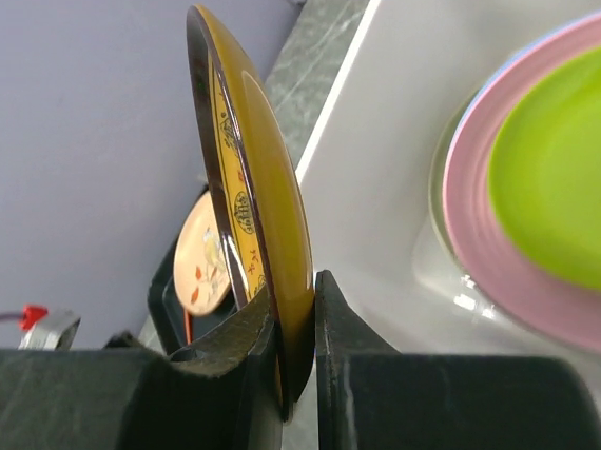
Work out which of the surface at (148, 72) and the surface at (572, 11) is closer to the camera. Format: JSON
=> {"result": "surface at (572, 11)"}
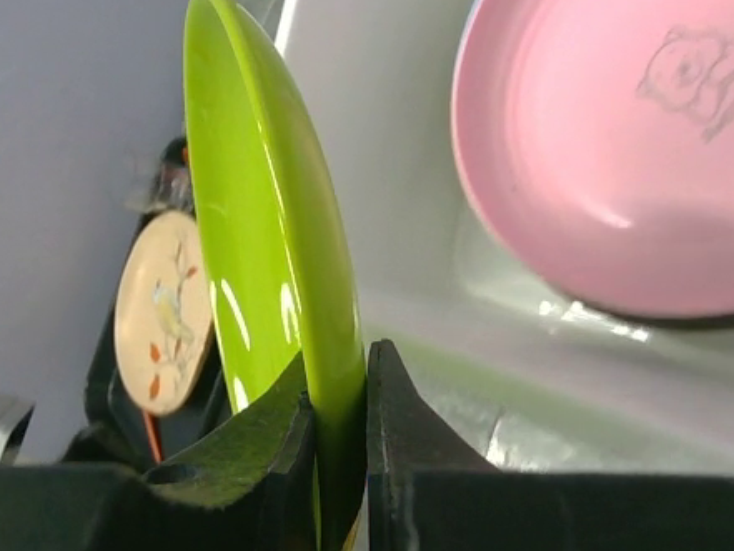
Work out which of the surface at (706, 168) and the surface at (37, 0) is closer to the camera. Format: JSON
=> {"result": "surface at (706, 168)"}
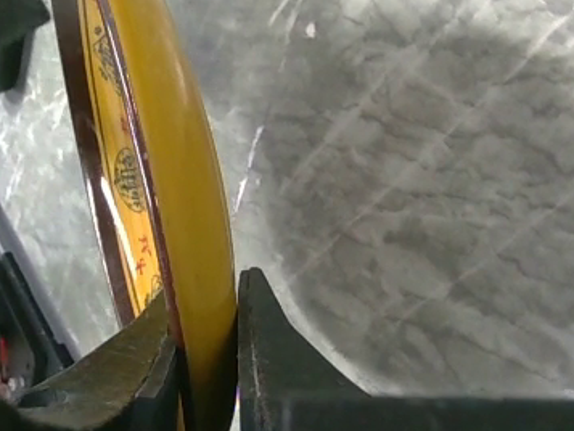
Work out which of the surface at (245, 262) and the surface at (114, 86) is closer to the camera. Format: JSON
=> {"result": "surface at (114, 86)"}
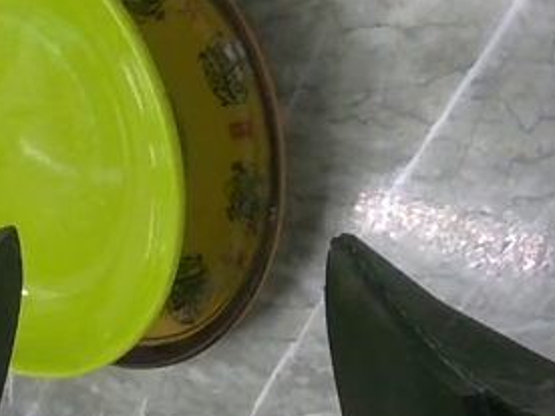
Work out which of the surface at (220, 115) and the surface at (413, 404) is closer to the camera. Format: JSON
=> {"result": "surface at (413, 404)"}
